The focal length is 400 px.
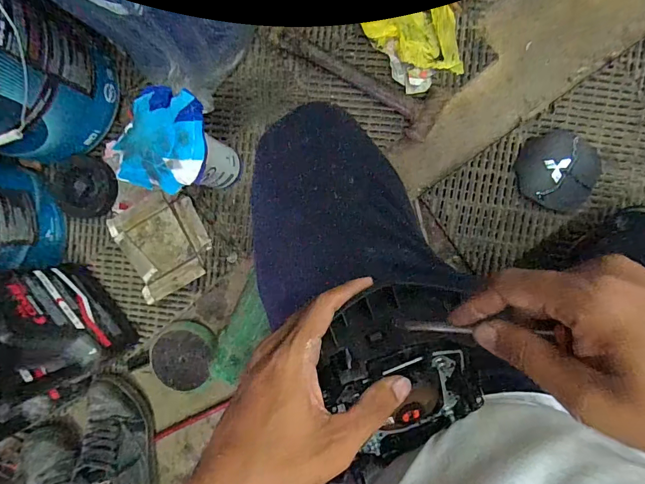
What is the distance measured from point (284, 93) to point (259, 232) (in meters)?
0.40

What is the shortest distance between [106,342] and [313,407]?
0.60 metres

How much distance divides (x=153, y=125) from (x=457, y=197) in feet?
1.64

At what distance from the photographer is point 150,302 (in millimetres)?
799

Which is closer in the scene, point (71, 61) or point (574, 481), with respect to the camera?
point (574, 481)

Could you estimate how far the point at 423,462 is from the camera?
29.5 centimetres

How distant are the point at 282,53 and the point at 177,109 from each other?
0.28m

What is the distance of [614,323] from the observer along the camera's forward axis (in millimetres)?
168

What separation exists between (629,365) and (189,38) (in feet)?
2.13

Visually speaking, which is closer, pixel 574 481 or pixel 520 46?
pixel 574 481

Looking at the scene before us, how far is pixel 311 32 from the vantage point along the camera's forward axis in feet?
2.35

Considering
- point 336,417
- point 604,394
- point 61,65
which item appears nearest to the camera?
point 604,394

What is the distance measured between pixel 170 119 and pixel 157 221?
0.29 meters

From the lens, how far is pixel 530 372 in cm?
20.1

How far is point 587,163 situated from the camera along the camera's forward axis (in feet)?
2.10

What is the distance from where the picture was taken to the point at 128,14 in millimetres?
503

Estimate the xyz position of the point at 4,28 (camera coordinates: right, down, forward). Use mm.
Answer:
(-417, -281, 549)

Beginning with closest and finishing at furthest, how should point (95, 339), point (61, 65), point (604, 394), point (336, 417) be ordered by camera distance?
point (604, 394), point (336, 417), point (61, 65), point (95, 339)

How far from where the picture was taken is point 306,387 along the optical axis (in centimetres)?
25.6

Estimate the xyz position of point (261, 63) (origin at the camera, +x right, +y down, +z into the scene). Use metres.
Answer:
(-0.112, -0.333, 0.748)

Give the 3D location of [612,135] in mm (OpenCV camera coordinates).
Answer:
(497, -182, 646)

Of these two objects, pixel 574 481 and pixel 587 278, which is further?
pixel 574 481

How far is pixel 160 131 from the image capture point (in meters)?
0.55
